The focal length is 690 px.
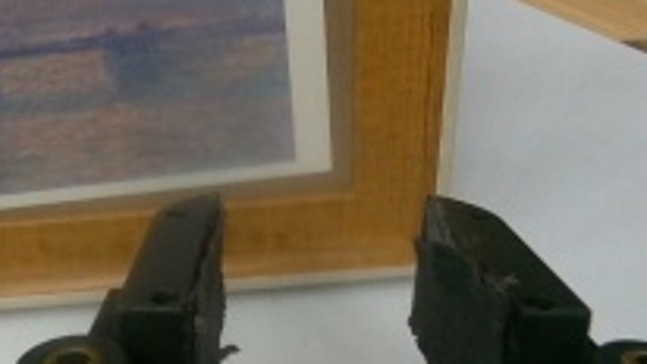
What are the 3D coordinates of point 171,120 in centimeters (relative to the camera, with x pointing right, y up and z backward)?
(-4.3, 1.7, -18.8)

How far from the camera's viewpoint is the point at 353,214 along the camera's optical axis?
0.210 metres

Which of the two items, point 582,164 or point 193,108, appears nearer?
point 193,108

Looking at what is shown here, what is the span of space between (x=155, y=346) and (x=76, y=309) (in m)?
0.155

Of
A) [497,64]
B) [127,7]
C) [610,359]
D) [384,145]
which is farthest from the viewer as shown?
[497,64]

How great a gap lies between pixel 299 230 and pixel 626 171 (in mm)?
131

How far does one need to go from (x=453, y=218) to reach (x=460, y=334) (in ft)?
0.058

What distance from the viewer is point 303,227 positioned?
0.210 meters

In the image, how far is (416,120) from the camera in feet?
0.646

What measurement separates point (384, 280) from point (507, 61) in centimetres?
12.6

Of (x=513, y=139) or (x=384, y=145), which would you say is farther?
(x=513, y=139)

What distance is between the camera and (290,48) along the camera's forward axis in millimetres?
182

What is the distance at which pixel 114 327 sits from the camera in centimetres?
7.4

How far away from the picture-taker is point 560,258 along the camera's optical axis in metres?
0.237

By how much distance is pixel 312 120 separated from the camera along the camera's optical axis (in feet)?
0.633

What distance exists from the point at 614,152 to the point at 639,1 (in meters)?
0.133

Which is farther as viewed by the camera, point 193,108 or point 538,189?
point 538,189

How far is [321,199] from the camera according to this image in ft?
0.674

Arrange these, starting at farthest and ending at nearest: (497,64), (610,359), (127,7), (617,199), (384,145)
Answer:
(497,64), (617,199), (384,145), (127,7), (610,359)

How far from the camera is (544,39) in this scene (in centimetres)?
31.2

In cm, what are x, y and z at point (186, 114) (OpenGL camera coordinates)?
(-3.8, 1.9, -18.8)

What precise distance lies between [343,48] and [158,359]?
126mm

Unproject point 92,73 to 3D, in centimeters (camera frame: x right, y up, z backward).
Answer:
(-6.2, 2.9, -17.8)
